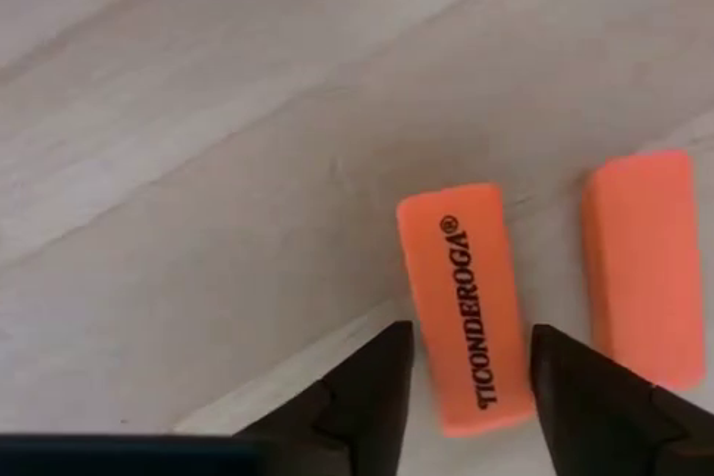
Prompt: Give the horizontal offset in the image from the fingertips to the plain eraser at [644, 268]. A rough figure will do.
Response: Something like 4cm right.

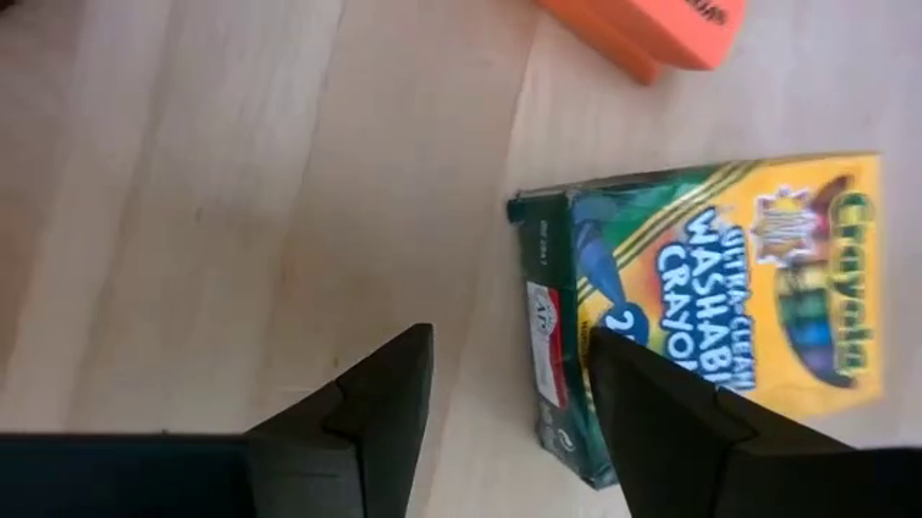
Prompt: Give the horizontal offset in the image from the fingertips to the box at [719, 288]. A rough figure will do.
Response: Something like 5cm right.

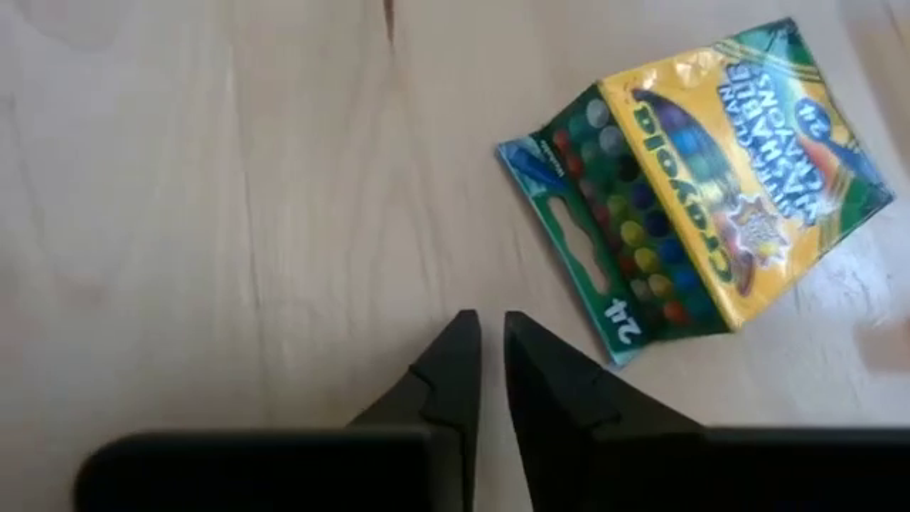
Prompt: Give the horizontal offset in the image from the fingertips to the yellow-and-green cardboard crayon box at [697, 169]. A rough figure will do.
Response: Something like 5cm right.

